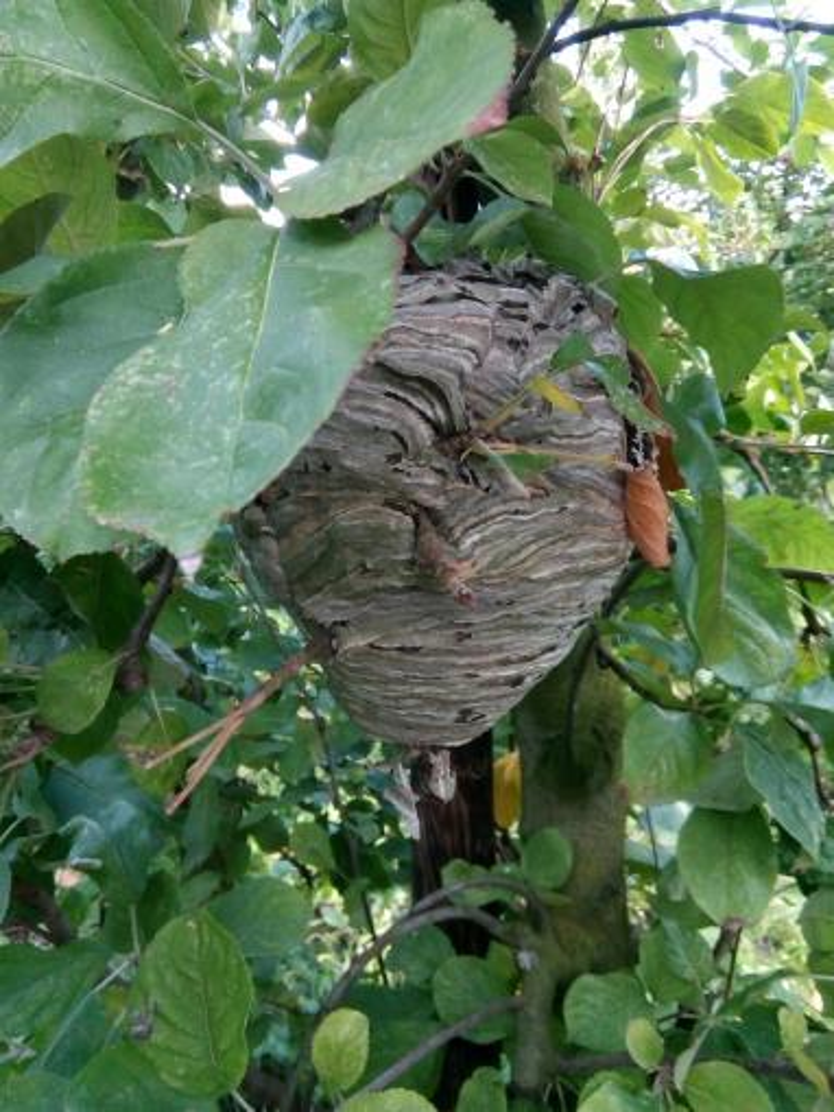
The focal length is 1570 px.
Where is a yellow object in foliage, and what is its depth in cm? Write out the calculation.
Position in the image: (507, 789)
Endpoints: (507, 754), (507, 829)
Span in the image = 829 - 754 = 75 px
Real span ≈ 5.3 cm
Depth = focal length · real span / span in the image = 1570 · 5.3 / 75 = 110.9 cm
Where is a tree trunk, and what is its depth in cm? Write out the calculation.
Position in the image: (592, 833)
Endpoints: (535, 1095), (588, 632)
Span in the image = √((588 - 535)² + (1095 - 632)²) = 466 px
Real span ≈ 28.2 cm
Depth = focal length · real span / span in the image = 1570 · 28.2 / 466 = 95.0 cm
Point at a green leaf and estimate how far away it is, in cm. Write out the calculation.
Position in the image: (236, 374)
Endpoints: (110, 523), (372, 230)
Span in the image = √((372 - 110)² + (523 - 230)²) = 393 px
Real span ≈ 11.4 cm
Depth = focal length · real span / span in the image = 1570 · 11.4 / 393 = 45.5 cm
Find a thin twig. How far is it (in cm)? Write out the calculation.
Position in the image: (402, 931)
Endpoints: (322, 1006), (477, 907)
Span in the image = √((477 - 322)² + (1006 - 907)²) = 184 px
Real span ≈ 10.2 cm
Depth = focal length · real span / span in the image = 1570 · 10.2 / 184 = 87.0 cm
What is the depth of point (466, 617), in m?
0.699
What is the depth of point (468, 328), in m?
0.675
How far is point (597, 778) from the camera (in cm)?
95.2
